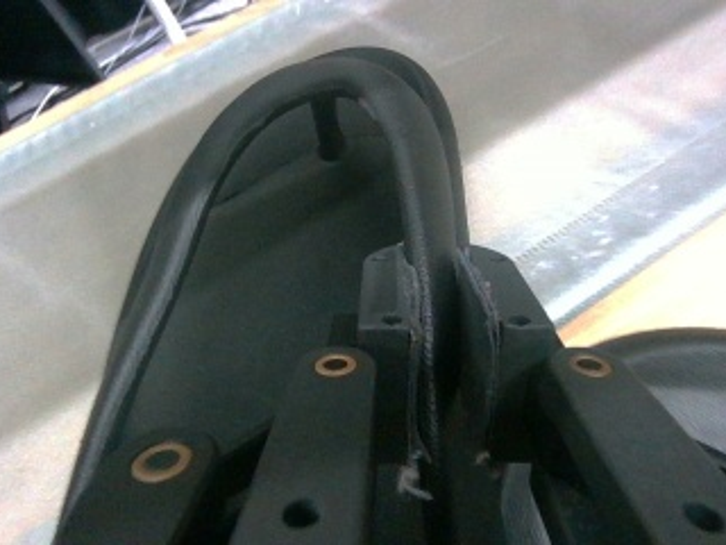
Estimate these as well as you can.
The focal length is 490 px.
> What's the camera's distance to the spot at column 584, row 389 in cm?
about 6.6 cm
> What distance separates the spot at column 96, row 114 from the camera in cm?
about 30.2 cm
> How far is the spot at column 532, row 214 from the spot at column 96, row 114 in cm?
about 26.4 cm
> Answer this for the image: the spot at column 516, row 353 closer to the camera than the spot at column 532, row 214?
yes
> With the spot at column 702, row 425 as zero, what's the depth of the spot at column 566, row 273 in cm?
about 6.6 cm
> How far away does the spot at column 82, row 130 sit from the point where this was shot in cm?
about 29.6 cm
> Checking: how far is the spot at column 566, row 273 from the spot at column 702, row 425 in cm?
about 7.3 cm
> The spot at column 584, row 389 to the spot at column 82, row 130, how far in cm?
about 31.8 cm
